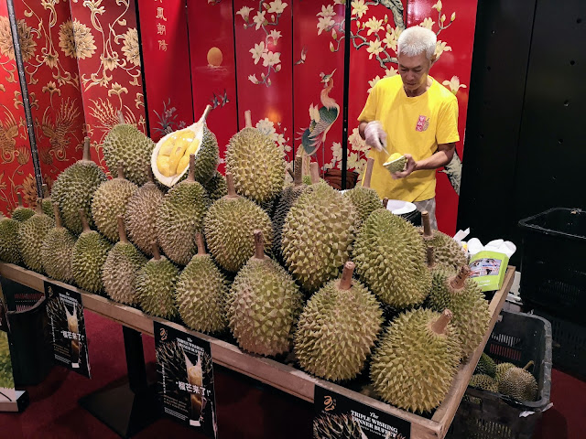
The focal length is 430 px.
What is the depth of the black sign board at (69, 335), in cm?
152.7
